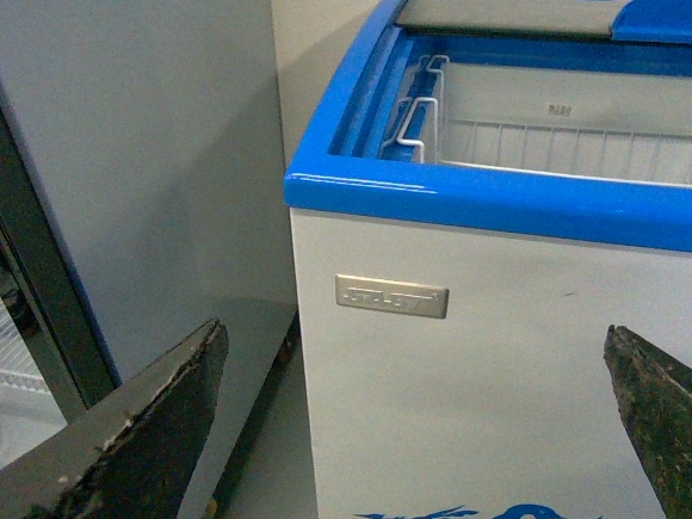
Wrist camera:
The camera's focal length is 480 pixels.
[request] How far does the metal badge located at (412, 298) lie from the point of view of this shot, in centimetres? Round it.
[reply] 30 centimetres
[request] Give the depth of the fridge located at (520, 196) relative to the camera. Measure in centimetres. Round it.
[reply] 25 centimetres
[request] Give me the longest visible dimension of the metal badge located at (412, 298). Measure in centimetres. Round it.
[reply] 7 centimetres
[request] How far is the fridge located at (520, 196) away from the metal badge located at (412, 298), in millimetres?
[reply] 96 millimetres
